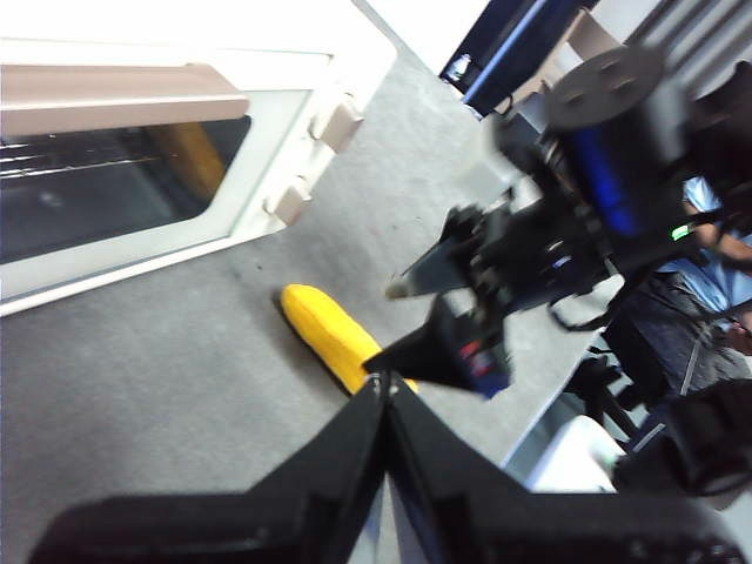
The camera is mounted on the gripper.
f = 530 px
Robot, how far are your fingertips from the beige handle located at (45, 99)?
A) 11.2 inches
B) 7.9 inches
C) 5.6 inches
C)
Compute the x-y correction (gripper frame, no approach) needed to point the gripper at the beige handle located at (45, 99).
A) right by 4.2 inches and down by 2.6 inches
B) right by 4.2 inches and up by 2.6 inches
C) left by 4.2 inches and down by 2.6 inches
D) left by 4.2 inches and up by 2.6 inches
D)
